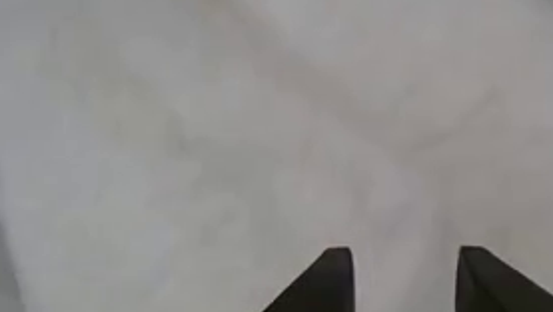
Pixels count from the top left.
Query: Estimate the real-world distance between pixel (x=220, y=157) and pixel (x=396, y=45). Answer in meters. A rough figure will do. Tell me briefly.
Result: The 3D distance between pixel (x=220, y=157) and pixel (x=396, y=45) comes to 0.09 meters.
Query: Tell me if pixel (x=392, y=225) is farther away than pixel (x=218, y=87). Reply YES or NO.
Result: NO.
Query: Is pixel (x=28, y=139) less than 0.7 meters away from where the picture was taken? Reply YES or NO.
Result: YES.
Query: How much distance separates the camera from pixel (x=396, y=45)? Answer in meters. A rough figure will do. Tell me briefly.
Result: The distance from the camera to pixel (x=396, y=45) is 0.28 meters.
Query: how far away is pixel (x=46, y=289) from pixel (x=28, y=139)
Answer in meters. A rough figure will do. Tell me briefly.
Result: The distance from pixel (x=28, y=139) to pixel (x=46, y=289) is 0.11 meters.
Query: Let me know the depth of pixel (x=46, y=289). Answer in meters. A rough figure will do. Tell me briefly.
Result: Along the camera's viewing axis, pixel (x=46, y=289) is 0.27 meters out.
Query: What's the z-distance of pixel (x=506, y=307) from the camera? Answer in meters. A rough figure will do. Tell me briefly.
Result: The camera's distance to pixel (x=506, y=307) comes out to 0.08 meters.
